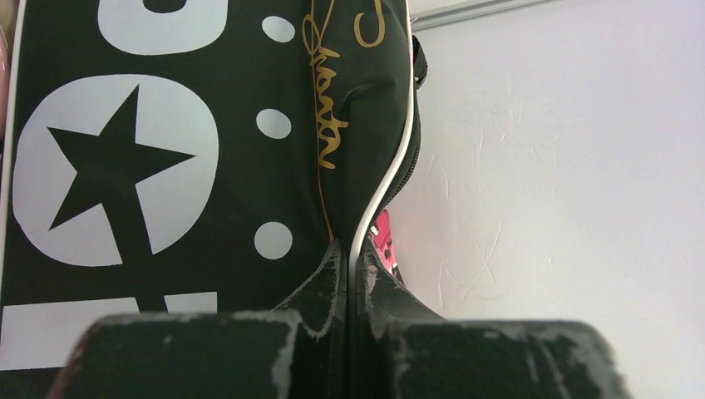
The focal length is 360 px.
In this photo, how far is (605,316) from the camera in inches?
28.30

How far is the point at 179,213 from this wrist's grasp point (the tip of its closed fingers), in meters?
0.101

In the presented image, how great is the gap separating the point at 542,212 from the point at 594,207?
94 millimetres

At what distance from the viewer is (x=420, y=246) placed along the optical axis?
844 mm

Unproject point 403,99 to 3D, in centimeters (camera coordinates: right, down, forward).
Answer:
(1.9, -4.2, 14.9)

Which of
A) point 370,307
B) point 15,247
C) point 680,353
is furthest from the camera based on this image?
point 680,353

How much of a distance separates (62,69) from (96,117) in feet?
0.114

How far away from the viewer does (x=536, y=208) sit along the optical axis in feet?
2.444

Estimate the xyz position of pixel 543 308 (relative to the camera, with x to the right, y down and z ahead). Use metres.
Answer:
(0.395, 0.231, 0.761)

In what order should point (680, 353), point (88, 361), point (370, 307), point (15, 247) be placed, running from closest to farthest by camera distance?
point (88, 361) → point (370, 307) → point (15, 247) → point (680, 353)

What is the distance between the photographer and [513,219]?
76.5 cm

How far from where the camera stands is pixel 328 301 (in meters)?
0.083

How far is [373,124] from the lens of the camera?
0.153m

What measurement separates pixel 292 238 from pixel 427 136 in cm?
66.8

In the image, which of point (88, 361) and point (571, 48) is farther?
point (571, 48)

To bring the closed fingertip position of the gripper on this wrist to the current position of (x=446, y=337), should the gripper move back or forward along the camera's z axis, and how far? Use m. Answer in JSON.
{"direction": "back", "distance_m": 0.117}

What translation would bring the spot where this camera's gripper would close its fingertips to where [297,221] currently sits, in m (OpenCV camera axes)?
(-0.031, -0.007, 0.044)

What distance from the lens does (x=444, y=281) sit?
834mm

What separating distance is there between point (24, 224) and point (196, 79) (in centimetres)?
11.5

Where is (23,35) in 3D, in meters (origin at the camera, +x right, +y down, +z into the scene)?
(-0.188, -0.093, 0.201)

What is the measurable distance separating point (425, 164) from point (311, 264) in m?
0.664

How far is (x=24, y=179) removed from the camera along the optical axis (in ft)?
0.604

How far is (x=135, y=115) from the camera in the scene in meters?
0.197

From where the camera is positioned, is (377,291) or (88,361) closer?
(88,361)

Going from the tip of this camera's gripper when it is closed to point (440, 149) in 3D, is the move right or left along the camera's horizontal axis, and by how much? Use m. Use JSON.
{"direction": "right", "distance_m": 0.185}

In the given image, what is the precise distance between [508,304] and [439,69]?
538 millimetres

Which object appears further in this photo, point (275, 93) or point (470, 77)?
point (470, 77)
